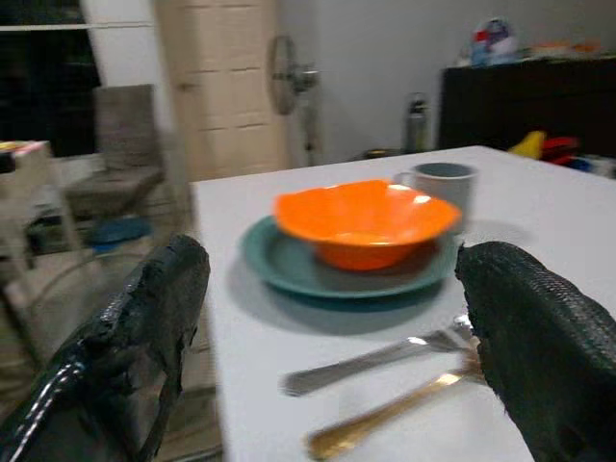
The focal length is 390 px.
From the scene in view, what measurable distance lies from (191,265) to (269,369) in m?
0.220

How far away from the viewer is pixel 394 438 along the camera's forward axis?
9.04 inches

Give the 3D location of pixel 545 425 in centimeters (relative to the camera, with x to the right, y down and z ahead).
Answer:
(4.3, 3.6, 7.1)

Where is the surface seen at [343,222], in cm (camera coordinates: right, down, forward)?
(4.0, -0.6, 45.6)

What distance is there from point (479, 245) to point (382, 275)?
29.1cm

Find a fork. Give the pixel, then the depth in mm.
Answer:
(380,355), 293 mm

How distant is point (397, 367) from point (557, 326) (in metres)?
0.232

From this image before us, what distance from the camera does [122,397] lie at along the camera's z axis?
0.063 meters

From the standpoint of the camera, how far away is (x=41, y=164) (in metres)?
1.217

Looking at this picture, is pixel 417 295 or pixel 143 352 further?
pixel 417 295

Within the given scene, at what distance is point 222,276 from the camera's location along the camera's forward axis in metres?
0.410

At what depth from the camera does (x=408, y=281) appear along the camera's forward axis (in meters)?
0.364

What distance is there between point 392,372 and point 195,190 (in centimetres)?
57.3

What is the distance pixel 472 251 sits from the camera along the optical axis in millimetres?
92

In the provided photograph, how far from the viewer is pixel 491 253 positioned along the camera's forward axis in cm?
8.5

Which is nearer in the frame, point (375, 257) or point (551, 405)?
point (551, 405)

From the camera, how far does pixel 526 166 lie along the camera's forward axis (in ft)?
2.592
